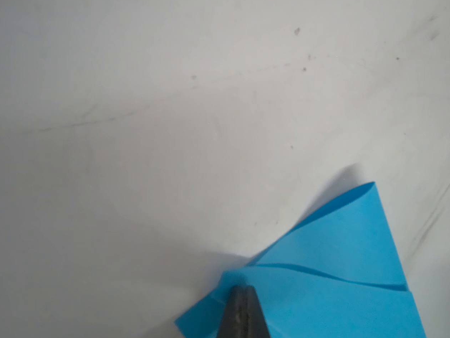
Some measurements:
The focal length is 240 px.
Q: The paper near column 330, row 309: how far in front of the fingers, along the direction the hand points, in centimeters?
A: 0.9 centimeters.
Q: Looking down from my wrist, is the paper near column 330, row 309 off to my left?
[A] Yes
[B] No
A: [B]
